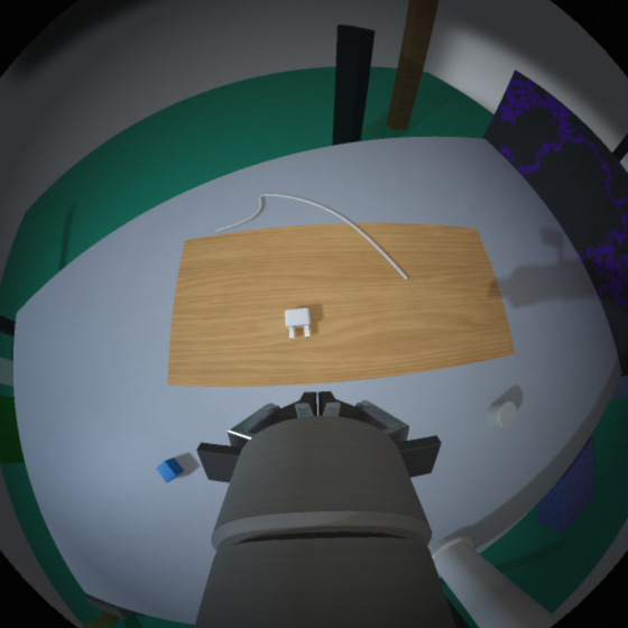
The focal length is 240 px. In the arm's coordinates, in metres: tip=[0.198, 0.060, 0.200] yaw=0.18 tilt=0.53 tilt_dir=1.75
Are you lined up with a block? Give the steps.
Block: pixel (169, 470)
Going straight down, the gripper lands at: (317, 397)
Gap right in the picture: about -0.221 m
Gap up in the picture: about -0.122 m
Picture right, in the arm's axes = (cos(yaw), sin(yaw)) = (cos(0.18), sin(0.18)) = (0.984, 0.179)
Picture up, in the arm's axes = (-sin(yaw), cos(yaw)) = (-0.179, 0.984)
Move = gap right * picture right + gap up * picture up = -0.221 * (0.984, 0.179) + (-0.122) * (-0.179, 0.984) = (-0.196, -0.160) m
Target = tip + move = (0.198, 0.060) + (-0.196, -0.160) = (0.002, -0.100) m
Length of the move = sqrt((-0.196)^2 + (-0.160)^2) = 0.253 m
Lined up (within 0.02 m)? 0.253 >= 0.02, so no
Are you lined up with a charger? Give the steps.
Charger: pixel (297, 320)
Going straight down, the gripper lands at: (317, 397)
Gap right in the picture: about -0.025 m
Gap up in the picture: about 0.110 m
Picture right, in the arm's axes = (cos(yaw), sin(yaw)) = (cos(0.18), sin(0.18)) = (0.984, 0.179)
Picture up, in the arm's axes = (-sin(yaw), cos(yaw)) = (-0.179, 0.984)
Move = gap right * picture right + gap up * picture up = -0.025 * (0.984, 0.179) + 0.110 * (-0.179, 0.984) = (-0.044, 0.104) m
Target = tip + move = (0.198, 0.060) + (-0.044, 0.104) = (0.154, 0.164) m
Length of the move = sqrt((-0.044)^2 + 0.104^2) = 0.113 m
Lined up (within 0.02 m)? 0.113 >= 0.02, so no
